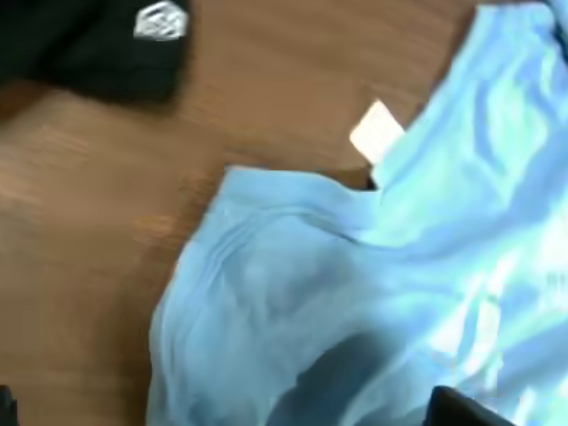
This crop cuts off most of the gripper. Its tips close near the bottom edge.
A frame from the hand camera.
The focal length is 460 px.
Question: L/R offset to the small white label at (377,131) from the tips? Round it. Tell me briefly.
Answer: Looks like 8 cm to the right.

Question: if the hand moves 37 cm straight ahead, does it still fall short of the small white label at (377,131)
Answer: No.

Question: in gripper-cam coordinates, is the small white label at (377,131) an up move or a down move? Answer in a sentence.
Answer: Shift up.

